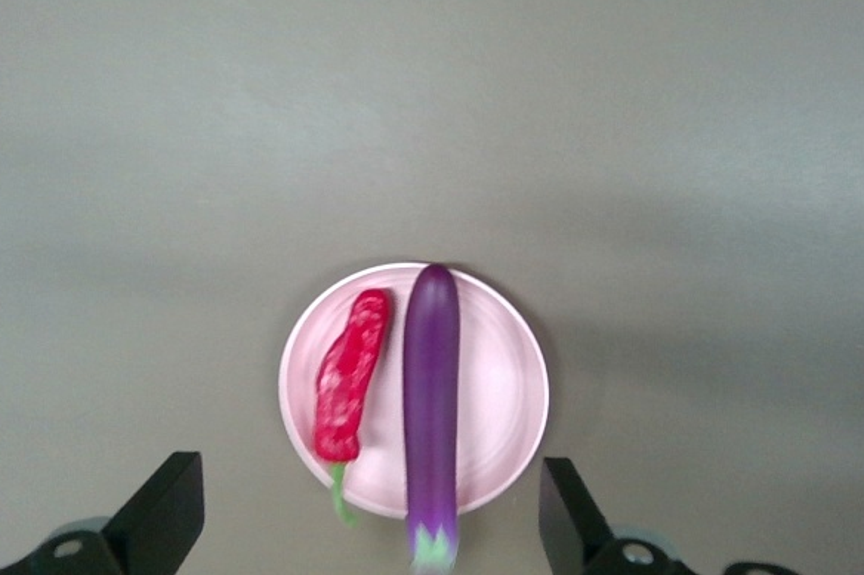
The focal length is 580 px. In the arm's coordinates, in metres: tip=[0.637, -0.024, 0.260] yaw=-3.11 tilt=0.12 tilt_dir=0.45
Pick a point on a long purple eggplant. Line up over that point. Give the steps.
Long purple eggplant: pixel (431, 325)
Where the gripper would land: (430, 320)
Offset right in the image: about 0.001 m
Offset up in the image: about -0.004 m
Image right, in the arm's axes = (cos(yaw), sin(yaw)) = (cos(-3.11), sin(-3.11)) = (-1.000, -0.032)
Image up, in the arm's axes = (-sin(yaw), cos(yaw)) = (0.032, -1.000)
Move = offset right * image right + offset up * image up = 0.001 * (-1.000, -0.032) + (-0.004) * (0.032, -1.000) = (-0.001, 0.004) m
Target = tip + move = (0.637, -0.024) + (-0.001, 0.004) = (0.636, -0.020) m
Distance to move = sqrt((-0.001)^2 + 0.004^2) = 0.004 m
Already lined up (within 0.02 m)? 0.004 < 0.02, so yes
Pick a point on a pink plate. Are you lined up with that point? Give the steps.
Pink plate: pixel (503, 379)
Where the gripper would land: (430, 320)
Offset right in the image: about 0.050 m
Offset up in the image: about -0.053 m
Image right, in the arm's axes = (cos(yaw), sin(yaw)) = (cos(-3.11), sin(-3.11)) = (-1.000, -0.032)
Image up, in the arm's axes = (-sin(yaw), cos(yaw)) = (0.032, -1.000)
Move = offset right * image right + offset up * image up = 0.050 * (-1.000, -0.032) + (-0.053) * (0.032, -1.000) = (-0.052, 0.051) m
Target = tip + move = (0.637, -0.024) + (-0.052, 0.051) = (0.585, 0.027) m
Distance to move = sqrt((-0.052)^2 + 0.051^2) = 0.073 m
Lined up (within 0.02 m)? 0.073 >= 0.02, so no
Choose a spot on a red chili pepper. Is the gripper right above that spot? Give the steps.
Red chili pepper: pixel (349, 362)
Where the gripper would land: (430, 320)
Offset right in the image: about -0.060 m
Offset up in the image: about -0.036 m
Image right, in the arm's axes = (cos(yaw), sin(yaw)) = (cos(-3.11), sin(-3.11)) = (-1.000, -0.032)
Image up, in the arm's axes = (-sin(yaw), cos(yaw)) = (0.032, -1.000)
Move = offset right * image right + offset up * image up = -0.060 * (-1.000, -0.032) + (-0.036) * (0.032, -1.000) = (0.059, 0.038) m
Target = tip + move = (0.637, -0.024) + (0.059, 0.038) = (0.696, 0.014) m
Distance to move = sqrt(0.059^2 + 0.038^2) = 0.070 m
Lined up (within 0.02 m)? 0.070 >= 0.02, so no
